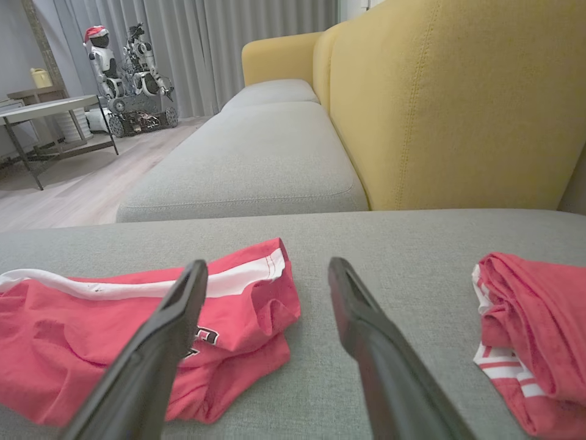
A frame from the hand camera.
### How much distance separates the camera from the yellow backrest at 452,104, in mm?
474 mm, roughly.

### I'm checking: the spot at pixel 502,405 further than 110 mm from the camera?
yes

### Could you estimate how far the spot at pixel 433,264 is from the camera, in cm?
Roughly 32.2 cm from the viewpoint.

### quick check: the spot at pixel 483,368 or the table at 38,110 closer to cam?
The spot at pixel 483,368 is nearer.

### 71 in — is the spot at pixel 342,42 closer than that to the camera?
yes

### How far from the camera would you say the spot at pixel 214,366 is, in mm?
Estimated at 197 mm.

